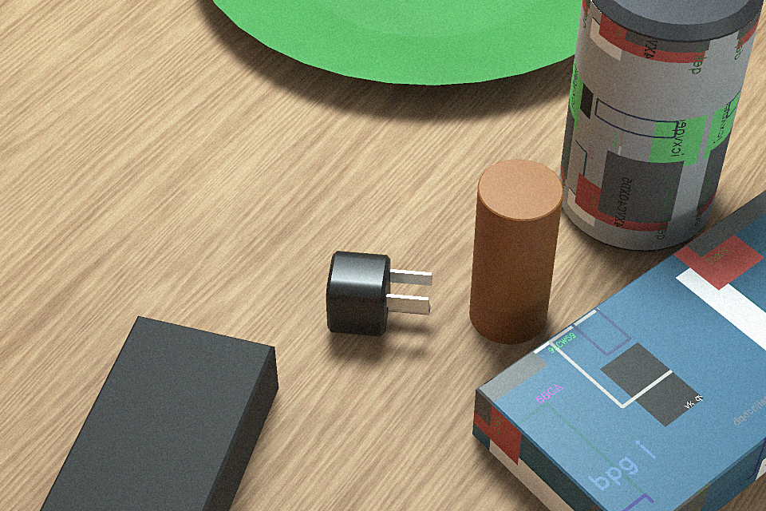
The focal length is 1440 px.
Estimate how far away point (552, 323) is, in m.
0.577
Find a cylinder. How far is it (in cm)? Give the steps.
Location: (514, 250)
Opposite edges: (474, 246), (555, 256)
Span in the image = sqrt((555 - 474)^2 + (256 - 246)^2) = 82 px
True span: about 3.0 cm
Distance from the camera = focal length * true span / span in the image = 1440 * 3.0 / 82 = 52.7 cm
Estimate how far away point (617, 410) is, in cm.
51.3
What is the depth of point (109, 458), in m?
0.502
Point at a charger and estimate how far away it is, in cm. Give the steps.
Location: (369, 293)
Opposite edges: (326, 290), (428, 299)
Span in the image = sqrt((428 - 326)^2 + (299 - 290)^2) = 102 px
True span: about 4.0 cm
Distance from the camera = focal length * true span / span in the image = 1440 * 4.0 / 102 = 56.5 cm
